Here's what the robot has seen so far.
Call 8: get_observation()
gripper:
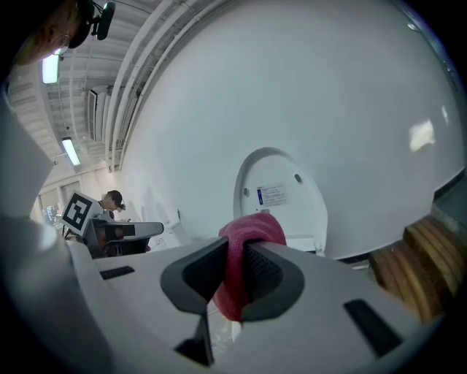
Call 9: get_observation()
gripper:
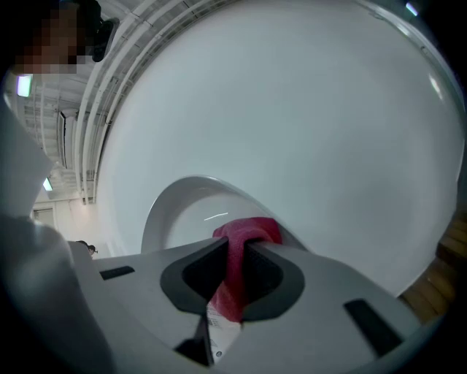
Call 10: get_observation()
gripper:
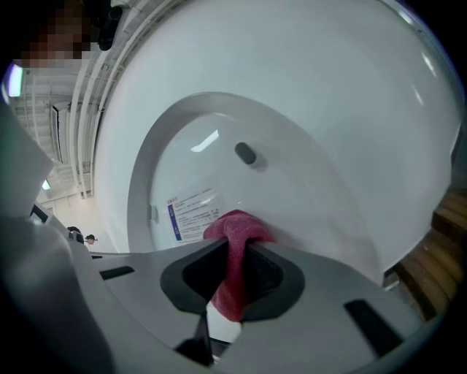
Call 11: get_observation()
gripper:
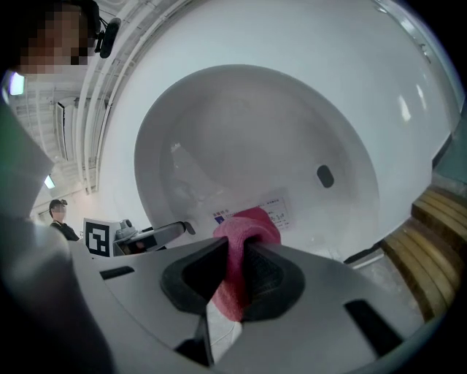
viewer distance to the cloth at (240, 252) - 9.3 cm
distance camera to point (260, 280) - 6.8 cm
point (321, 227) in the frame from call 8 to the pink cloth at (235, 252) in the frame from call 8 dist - 50.9 cm
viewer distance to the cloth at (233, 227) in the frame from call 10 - 10.8 cm
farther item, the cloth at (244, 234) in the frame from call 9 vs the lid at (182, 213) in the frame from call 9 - the lid
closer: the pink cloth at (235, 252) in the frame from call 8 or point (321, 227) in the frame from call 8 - the pink cloth at (235, 252) in the frame from call 8
